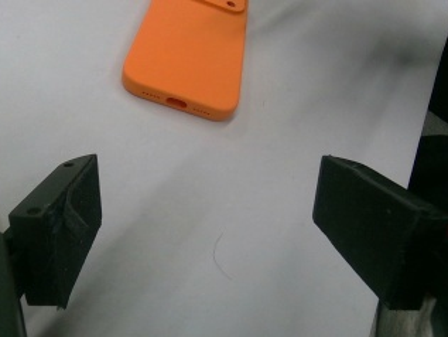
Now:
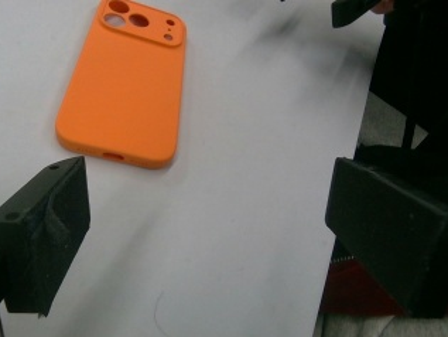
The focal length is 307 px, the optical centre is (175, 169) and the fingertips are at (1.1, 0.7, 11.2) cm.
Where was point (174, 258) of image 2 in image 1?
[234, 204]
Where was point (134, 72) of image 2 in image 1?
[199, 31]
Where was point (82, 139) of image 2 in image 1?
[148, 82]
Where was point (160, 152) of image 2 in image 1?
[223, 102]
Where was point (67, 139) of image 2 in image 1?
[134, 81]
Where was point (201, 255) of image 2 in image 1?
[261, 206]
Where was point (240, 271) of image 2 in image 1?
[301, 227]
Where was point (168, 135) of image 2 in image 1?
[232, 88]
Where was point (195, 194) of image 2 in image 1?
[256, 148]
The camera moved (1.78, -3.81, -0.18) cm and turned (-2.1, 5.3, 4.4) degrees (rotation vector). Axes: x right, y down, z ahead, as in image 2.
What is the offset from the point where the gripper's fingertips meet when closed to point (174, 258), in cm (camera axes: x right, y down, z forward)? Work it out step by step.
In image 1: (234, 204)
Lens distortion: small
Corrected for the turn = (234, 204) rotated by (2.1, -5.3, -4.4) degrees = (207, 189)
Disparity in y = 189 - 258 = -69 px
Pixels from centre = 189 - 169 = 20 px
Depth = (focal length * move down - pixels from centre * move ahead) / disparity = (307 * (-3.81) - 20 * (-0.18)) / (-69) = (-1169.67 - (-3.6)) / (-69) = -1166.07 / (-69) = 16.9 cm
Right of the camera = (x - centre x) * depth / focal length = (174 - 175) * 16.9 / 307 = -0.1 cm
Down from the camera = (y - centre y) * depth / focal length = (258 - 169) * 16.9 / 307 = 4.9 cm
From the fingertips = (right, down, depth) - fingertips = (-0.1, 4.9, 16.9) - (1.1, 0.7, 11.2) = (-1.2, 4.2, 5.7) cm
Between the fingers? no
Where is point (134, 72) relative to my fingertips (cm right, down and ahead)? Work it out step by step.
In image 1: (199, 31)
Lens distortion: small
Corrected for the turn = (199, 31) rotated by (2.1, -5.3, -4.4) degrees = (159, 17)
Disparity in y = 17 - 72 = -55 px
Pixels from centre = 17 - 169 = -152 px
Depth = (focal length * move down - pixels from centre * move ahead) / disparity = (307 * (-3.81) - (-152) * (-0.18)) / (-55) = (-1169.67 - 27.36) / (-55) = -1197.03 / (-55) = 21.8 cm
Right of the camera = (x - centre x) * depth / focal length = (134 - 175) * 21.8 / 307 = -2.9 cm
Down from the camera = (y - centre y) * depth / focal length = (72 - 169) * 21.8 / 307 = -6.9 cm
From the fingertips = (right, down, depth) - fingertips = (-2.9, -6.9, 21.8) - (1.1, 0.7, 11.2) = (-4.0, -7.6, 10.6) cm
Between the fingers? no
